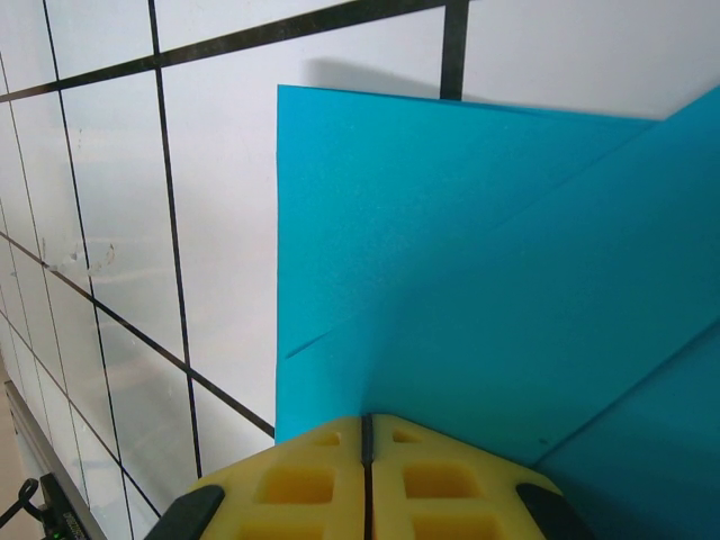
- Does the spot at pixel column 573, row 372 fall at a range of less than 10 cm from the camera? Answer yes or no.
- yes
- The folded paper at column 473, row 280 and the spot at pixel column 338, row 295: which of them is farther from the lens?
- The spot at pixel column 338, row 295, by depth.
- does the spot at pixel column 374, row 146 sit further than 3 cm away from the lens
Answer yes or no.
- yes
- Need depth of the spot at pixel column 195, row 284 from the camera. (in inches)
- Roughly 5.5 in from the viewpoint.
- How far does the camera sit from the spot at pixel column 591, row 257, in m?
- It's roughly 0.057 m from the lens.
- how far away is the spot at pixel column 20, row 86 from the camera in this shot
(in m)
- It's about 0.236 m away.
